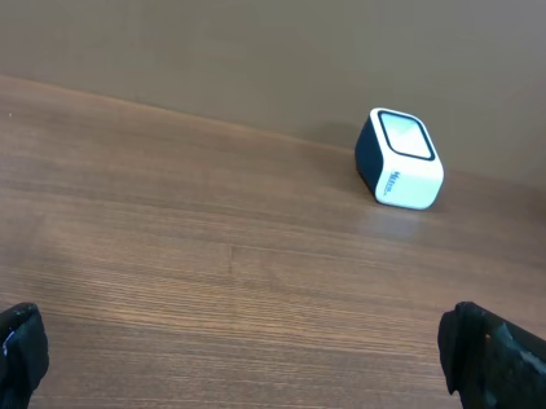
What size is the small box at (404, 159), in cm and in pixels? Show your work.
True size ≈ 11.6 cm
Edges: (356, 149), (441, 168)
Size in pixels = sqrt((441 - 356)^2 + (168 - 149)^2) = 87 px
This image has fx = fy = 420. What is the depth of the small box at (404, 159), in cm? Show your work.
Distance = focal length * true size / size in pixels = 420 * 11.6 / 87 = 56.0 cm
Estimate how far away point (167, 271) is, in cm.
34.4
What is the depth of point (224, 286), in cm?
34.5
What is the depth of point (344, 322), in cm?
34.7
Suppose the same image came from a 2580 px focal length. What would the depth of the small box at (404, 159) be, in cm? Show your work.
Distance = focal length * true size / size in pixels = 2580 * 11.6 / 87 = 344.0 cm
